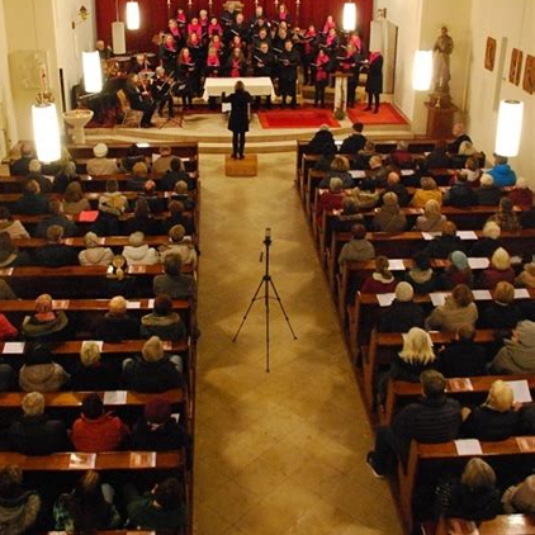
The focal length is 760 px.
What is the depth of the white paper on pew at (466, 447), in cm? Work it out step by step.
Edge pixels: (455, 448), (481, 447)
True span ≈ 17.4 cm
Span in pixels = √((481 - 455)² + (448 - 447)²) = 26 px
Distance = focal length × true span / span in pixels = 760 × 17.4 / 26 = 508.6 cm
